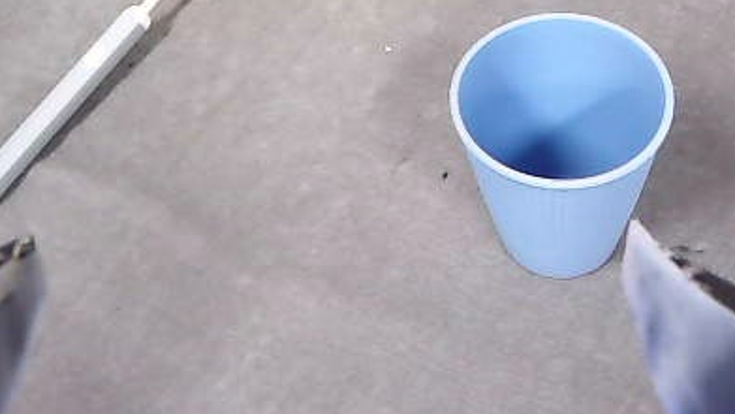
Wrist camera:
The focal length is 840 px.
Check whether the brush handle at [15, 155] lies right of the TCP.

No

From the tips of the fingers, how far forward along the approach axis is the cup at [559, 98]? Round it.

About 0.23 m

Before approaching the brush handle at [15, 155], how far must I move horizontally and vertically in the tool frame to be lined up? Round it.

Left by 0.19 m, down by 0.14 m

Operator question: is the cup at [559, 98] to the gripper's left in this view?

No

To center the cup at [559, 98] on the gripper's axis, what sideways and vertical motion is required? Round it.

Right by 0.10 m, down by 0.06 m

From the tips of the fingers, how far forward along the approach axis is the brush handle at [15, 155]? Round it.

About 0.33 m

